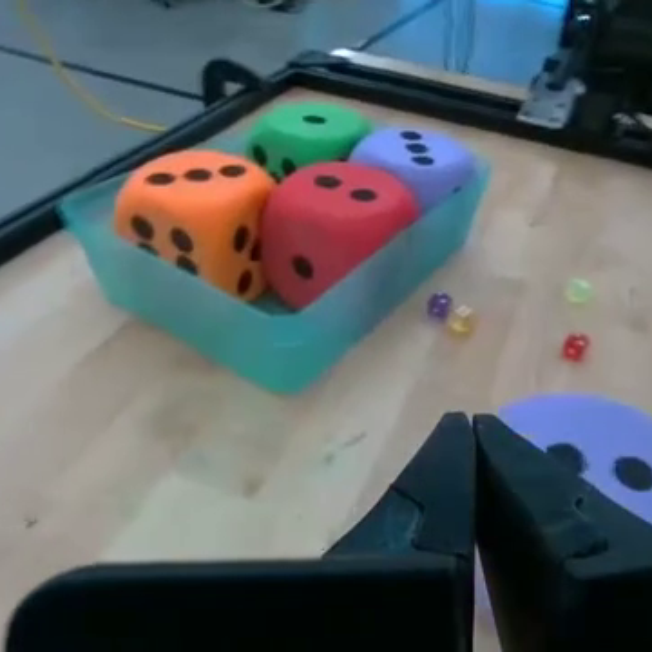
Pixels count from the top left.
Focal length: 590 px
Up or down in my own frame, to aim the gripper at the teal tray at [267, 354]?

Move the gripper down.

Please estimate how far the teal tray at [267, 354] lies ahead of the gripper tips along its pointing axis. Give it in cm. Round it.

20 centimeters or so.

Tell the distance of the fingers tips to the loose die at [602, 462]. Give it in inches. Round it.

My estimate: 5 inches.

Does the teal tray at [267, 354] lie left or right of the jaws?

Looks like left.

